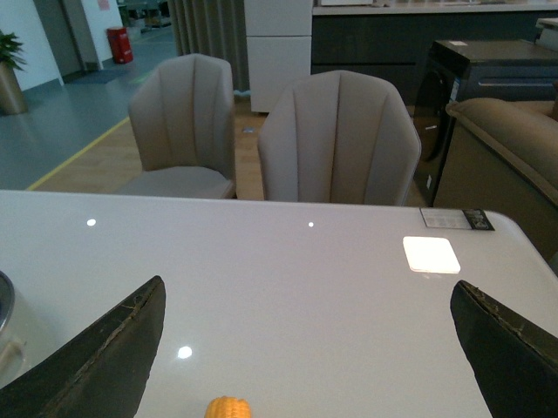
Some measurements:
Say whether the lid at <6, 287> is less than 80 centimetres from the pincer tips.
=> yes
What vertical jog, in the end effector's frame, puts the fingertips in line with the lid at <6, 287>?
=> down 19.4 centimetres
